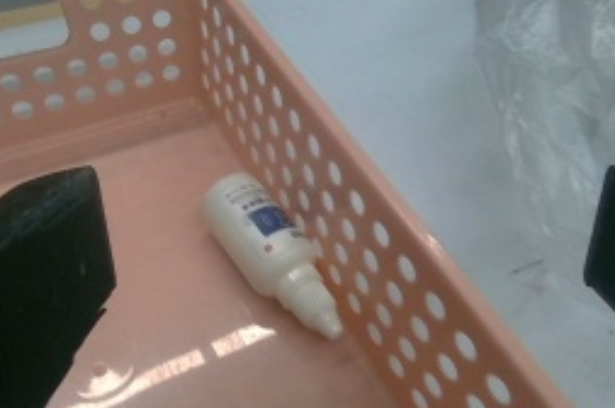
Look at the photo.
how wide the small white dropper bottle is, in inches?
1 inch
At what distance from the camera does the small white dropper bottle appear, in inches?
8 inches
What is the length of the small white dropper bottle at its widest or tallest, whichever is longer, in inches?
3 inches
